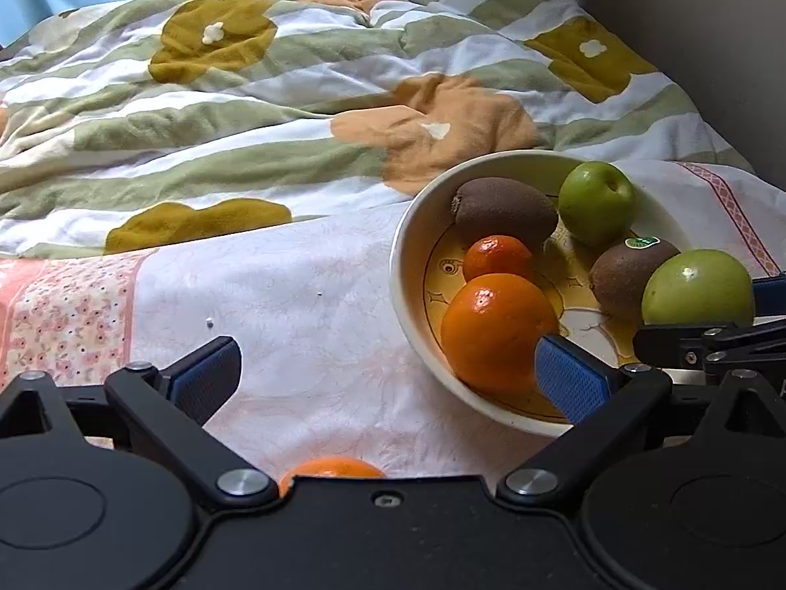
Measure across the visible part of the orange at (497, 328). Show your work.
True size: about 5.8 cm
Endpoints: (473, 387), (520, 276)
Size in the image = sqrt((520 - 473)^2 + (387 - 276)^2) = 121 px
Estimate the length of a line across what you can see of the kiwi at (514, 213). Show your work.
True size: about 6.8 cm
Endpoints: (451, 209), (558, 216)
Size in the image = sqrt((558 - 451)^2 + (216 - 209)^2) = 107 px
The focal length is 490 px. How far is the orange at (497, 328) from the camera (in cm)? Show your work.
Distance from the camera = focal length * true size / size in the image = 490 * 5.8 / 121 = 23.5 cm
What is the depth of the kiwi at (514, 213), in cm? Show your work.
Distance from the camera = focal length * true size / size in the image = 490 * 6.8 / 107 = 31.1 cm
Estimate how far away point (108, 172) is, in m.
0.664
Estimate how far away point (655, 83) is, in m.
0.683
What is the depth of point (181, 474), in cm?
6.3
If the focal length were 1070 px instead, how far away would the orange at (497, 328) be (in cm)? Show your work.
Distance from the camera = focal length * true size / size in the image = 1070 * 5.8 / 121 = 51.3 cm
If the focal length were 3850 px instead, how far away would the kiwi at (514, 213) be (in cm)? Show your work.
Distance from the camera = focal length * true size / size in the image = 3850 * 6.8 / 107 = 244.7 cm
